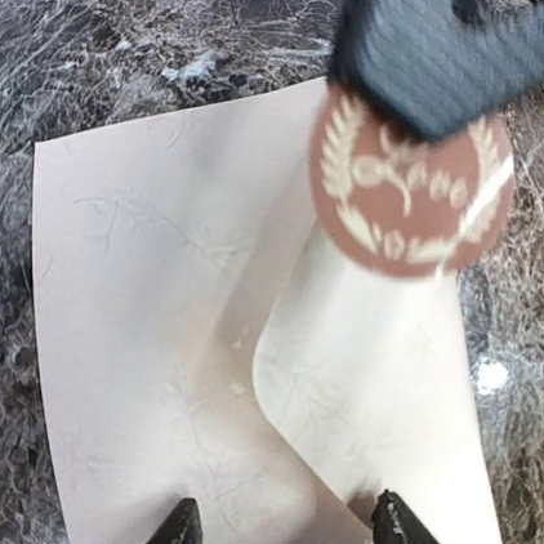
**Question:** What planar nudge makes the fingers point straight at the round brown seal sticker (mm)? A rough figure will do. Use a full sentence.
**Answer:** The horizontal and vertical correction to target the round brown seal sticker is 14 millimeters right and 74 millimeters up.

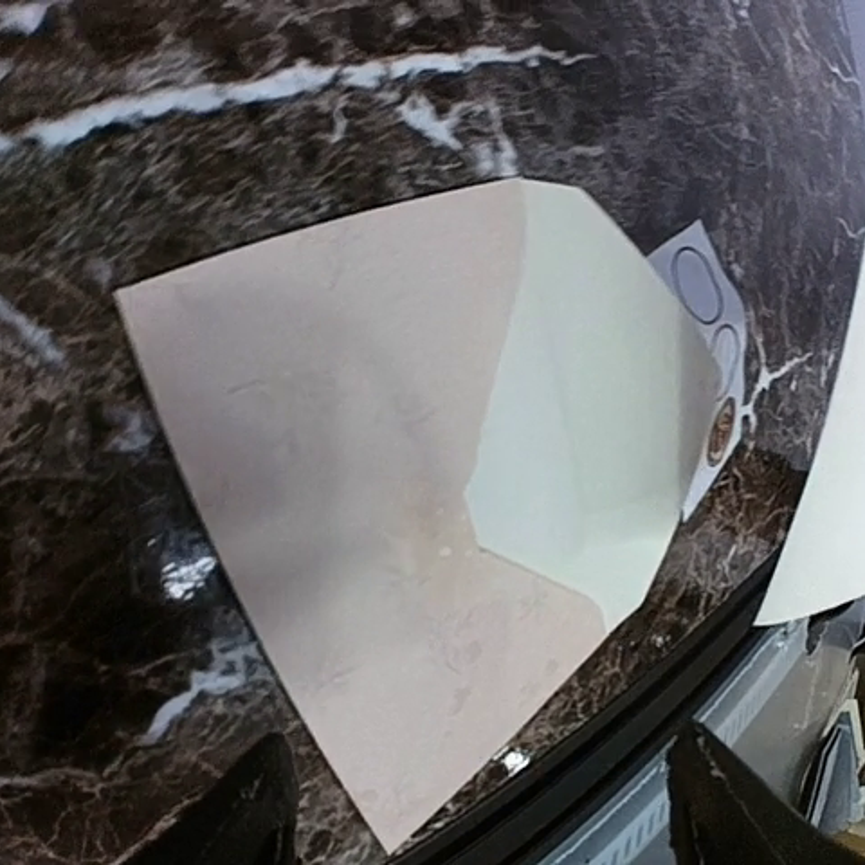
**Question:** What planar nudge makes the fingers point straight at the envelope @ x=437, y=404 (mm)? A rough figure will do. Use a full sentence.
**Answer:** The horizontal and vertical correction to target the envelope @ x=437, y=404 is 11 millimeters left and 33 millimeters up.

